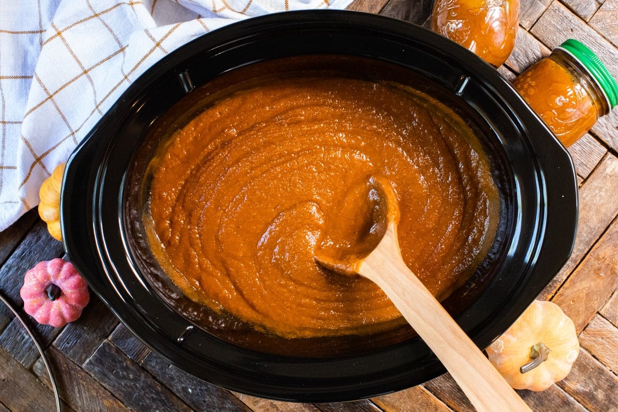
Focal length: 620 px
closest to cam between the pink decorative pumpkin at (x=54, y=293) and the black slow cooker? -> The black slow cooker is closer to the camera.
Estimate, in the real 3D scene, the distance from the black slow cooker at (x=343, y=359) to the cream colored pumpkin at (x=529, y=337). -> Roughly 159 millimeters.
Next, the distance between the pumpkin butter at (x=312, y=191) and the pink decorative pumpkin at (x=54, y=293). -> That's roughly 219 millimeters.
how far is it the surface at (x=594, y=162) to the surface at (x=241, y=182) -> Just about 283 millimeters.
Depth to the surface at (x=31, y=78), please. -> Close to 507 millimeters.
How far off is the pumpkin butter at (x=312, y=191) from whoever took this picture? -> That's 456 millimeters.
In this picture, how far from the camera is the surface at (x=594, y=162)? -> Its depth is about 497 millimeters.
